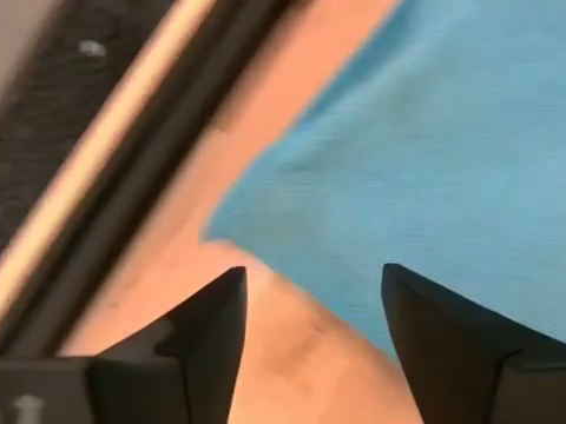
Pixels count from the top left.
does the camera sit more than 0.1 metres from the spot at pixel x=168, y=251
True or false? True.
Is it the spot at pixel x=328, y=223 or the spot at pixel x=203, y=353 that's farther from the camera? Reply in plain English. When the spot at pixel x=328, y=223 and the spot at pixel x=203, y=353 are compared by camera distance, the farther is the spot at pixel x=328, y=223.
Can you tell how far the spot at pixel x=485, y=289 is from the camera? Measure in m. Reply in plain English. The range from the camera to the spot at pixel x=485, y=289 is 0.134 metres.
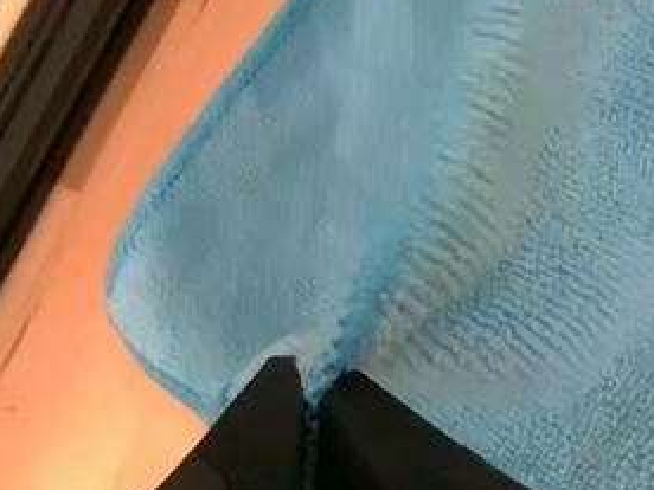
does the camera sit more than 0.29 metres from the spot at pixel x=164, y=133
True or false? False.
Is it the spot at pixel x=328, y=39 or the spot at pixel x=638, y=394 that's farther from the camera? Reply in plain English. When the spot at pixel x=328, y=39 and the spot at pixel x=638, y=394 are compared by camera distance, the farther is the spot at pixel x=328, y=39.
Can you tell how far the spot at pixel x=10, y=271 is from the camera? Measure in m. Reply in plain English. The range from the camera to the spot at pixel x=10, y=271 is 0.187 metres.
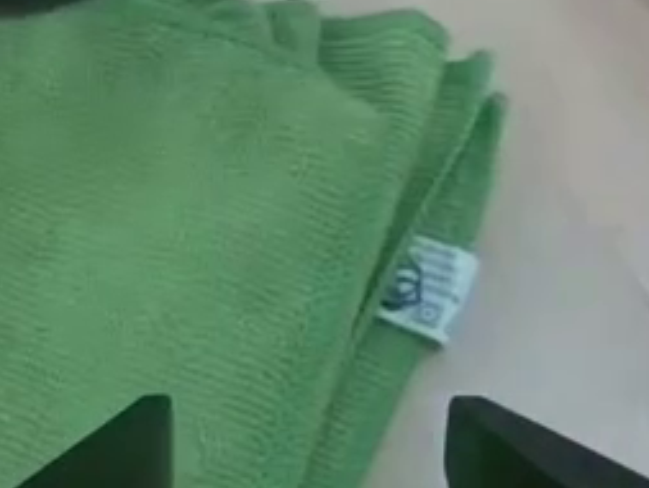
does the camera sit more than 0.33 metres from the spot at pixel x=19, y=193
True or false? False.
Is it the spot at pixel x=642, y=178 or the spot at pixel x=306, y=204 that's farther from the camera? Reply in plain English. When the spot at pixel x=642, y=178 and the spot at pixel x=306, y=204 are compared by camera distance, the farther is the spot at pixel x=642, y=178.
Can you tell how far the spot at pixel x=180, y=80 is from the camera? Measure in m. Reply in plain English. The range from the camera to the spot at pixel x=180, y=80 is 0.172 metres.
